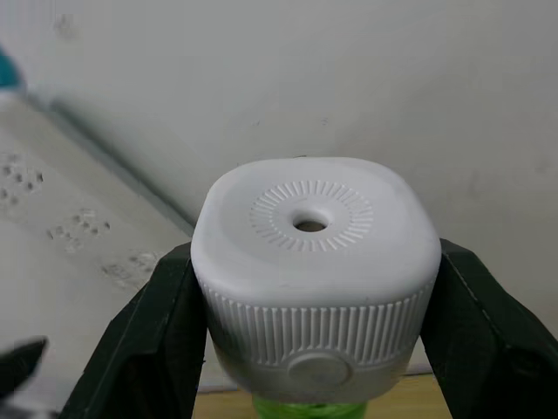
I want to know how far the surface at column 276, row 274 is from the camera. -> 6.6 centimetres.
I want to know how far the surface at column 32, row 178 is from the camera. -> 20.7 centimetres.
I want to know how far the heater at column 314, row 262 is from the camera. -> 6.9 centimetres.
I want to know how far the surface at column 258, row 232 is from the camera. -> 7.8 centimetres.
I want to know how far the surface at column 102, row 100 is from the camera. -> 19.0 centimetres.
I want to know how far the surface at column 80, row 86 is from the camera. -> 18.6 centimetres.
